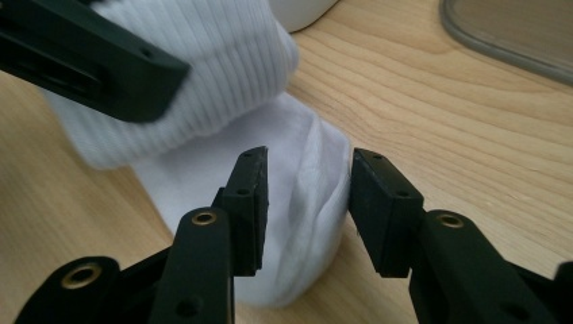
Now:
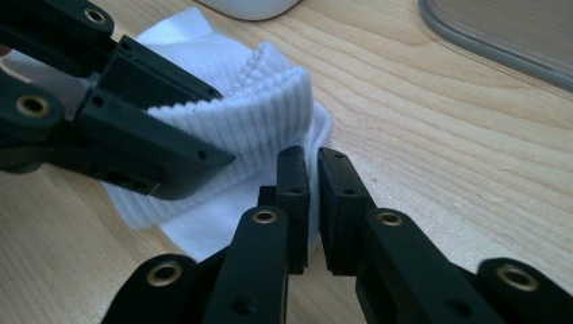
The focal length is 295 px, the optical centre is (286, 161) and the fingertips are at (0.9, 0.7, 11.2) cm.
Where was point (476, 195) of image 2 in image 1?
[506, 194]
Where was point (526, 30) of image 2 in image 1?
[546, 36]
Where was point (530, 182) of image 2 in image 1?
[559, 182]
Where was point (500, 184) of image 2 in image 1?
[529, 184]
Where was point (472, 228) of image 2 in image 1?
[505, 226]
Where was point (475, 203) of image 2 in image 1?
[505, 202]
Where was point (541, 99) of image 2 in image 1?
[564, 102]
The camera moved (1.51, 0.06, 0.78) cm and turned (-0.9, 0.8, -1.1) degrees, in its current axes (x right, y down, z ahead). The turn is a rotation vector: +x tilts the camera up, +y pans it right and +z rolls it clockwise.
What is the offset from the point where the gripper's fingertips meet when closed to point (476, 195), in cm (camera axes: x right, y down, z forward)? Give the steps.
In image 1: (506, 194)
Lens distortion: small
With the camera's turn undone = (506, 194) rotated by (0.9, -0.8, 1.1) degrees = (499, 193)
Disparity in x = 499 − 476 = 23 px
Pixels from centre = 499 − 286 = 213 px
Depth = (focal length × move right − pixels from centre × move ahead) / disparity = (295 × 1.51 − 213 × 0.78) / 23 = (445.45 − 166.14) / 23 = 279.31 / 23 = 12.1 cm
Right of the camera = (x − centre x) × depth / focal length = (476 − 286) × 12.1 / 295 = 7.8 cm
Down from the camera = (y − centre y) × depth / focal length = (195 − 161) × 12.1 / 295 = 1.4 cm
From the fingertips = (right, down, depth) − fingertips = (7.8, 1.4, 12.1) − (0.9, 0.7, 11.2) = (6.9, 0.7, 0.9) cm
Between the fingers? no
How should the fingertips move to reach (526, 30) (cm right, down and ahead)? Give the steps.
In image 1: (546, 36)
Lens distortion: small
With the camera's turn undone = (546, 36) rotated by (0.9, -0.8, 1.1) degrees = (543, 37)
Disparity in x = 543 − 526 = 17 px
Pixels from centre = 543 − 286 = 257 px
Depth = (focal length × move right − pixels from centre × move ahead) / disparity = (295 × 1.51 − 257 × 0.78) / 17 = (445.45 − 200.46) / 17 = 244.99 / 17 = 14.4 cm
Right of the camera ≈ 11.9 cm
Down from the camera ≈ -6.5 cm
From the fingertips = (right, down, depth) − fingertips = (11.9, -6.5, 14.4) − (0.9, 0.7, 11.2) = (11.0, -7.2, 3.2) cm
Between the fingers? no
